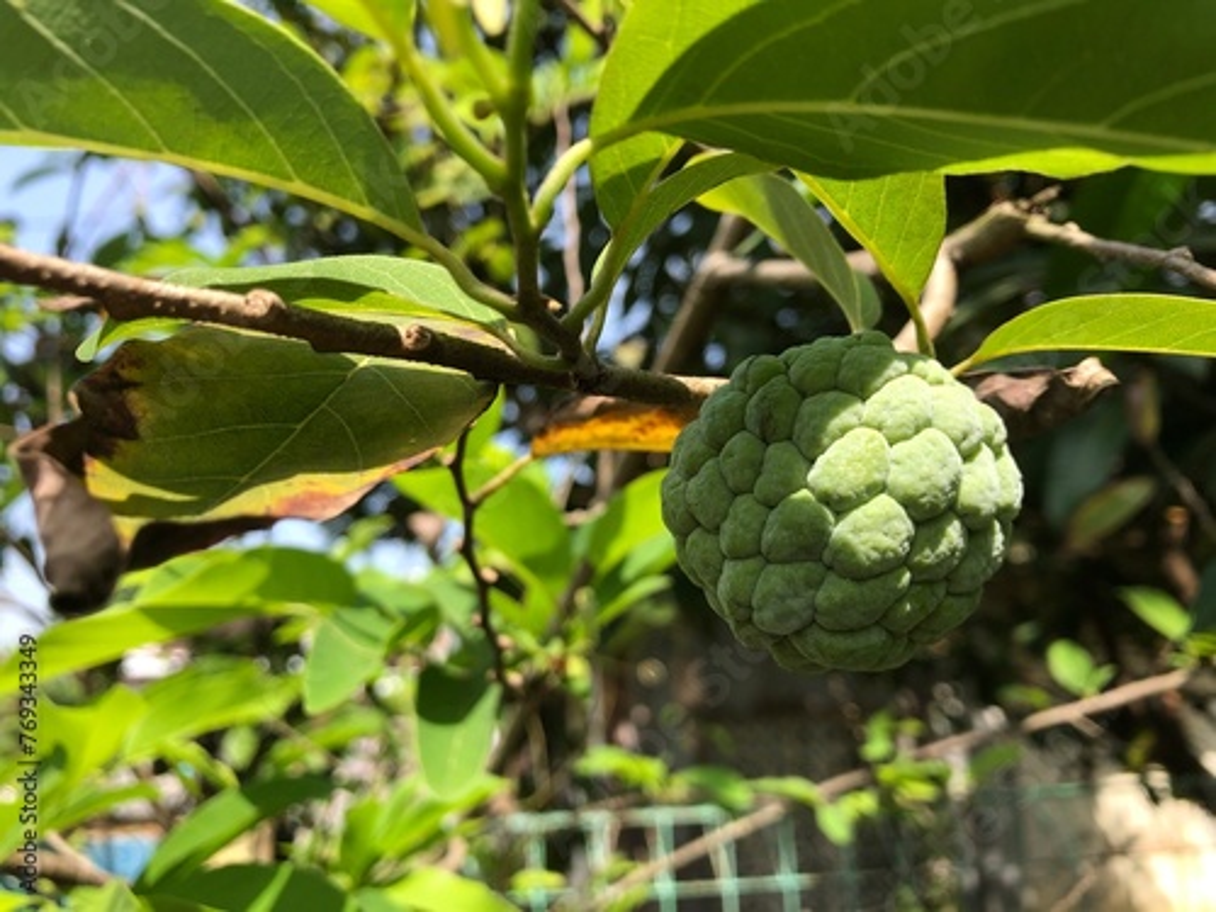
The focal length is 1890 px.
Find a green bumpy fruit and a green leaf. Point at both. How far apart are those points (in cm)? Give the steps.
Green bumpy fruit: pixel (842, 502), depth ~ 35.5 cm
Green leaf: pixel (259, 426), depth ~ 35.3 cm
Offset in the image plane ~ 11.0 cm
Depth offset = 35.5 - 35.3 = 0.2 cm
Straight-line distance = sqrt(offset in the image plane**2 + depth offset**2) = sqrt(11.0**2 + 0.2**2) = 11.0 cm
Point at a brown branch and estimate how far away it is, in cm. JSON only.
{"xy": [475, 560], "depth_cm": 50.9}
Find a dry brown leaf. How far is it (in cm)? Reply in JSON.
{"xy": [611, 426], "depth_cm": 43.5}
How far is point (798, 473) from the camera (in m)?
0.360
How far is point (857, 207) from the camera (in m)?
0.392
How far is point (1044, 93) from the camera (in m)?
0.297
